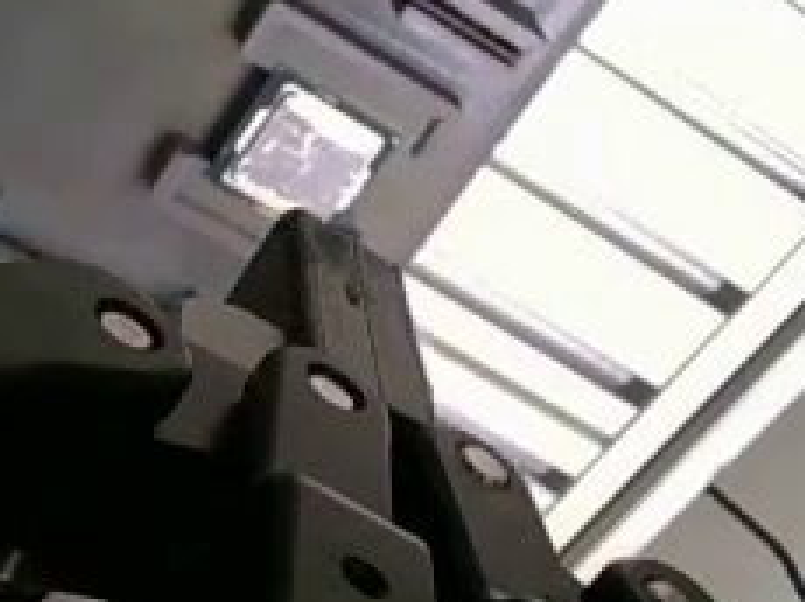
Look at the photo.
Looking at the square silver processor at <302, 152>, how wide is it in cm? -> 3.5 centimetres
How far does the camera sit from the square silver processor at <302, 152> in cm? -> 35.5 centimetres
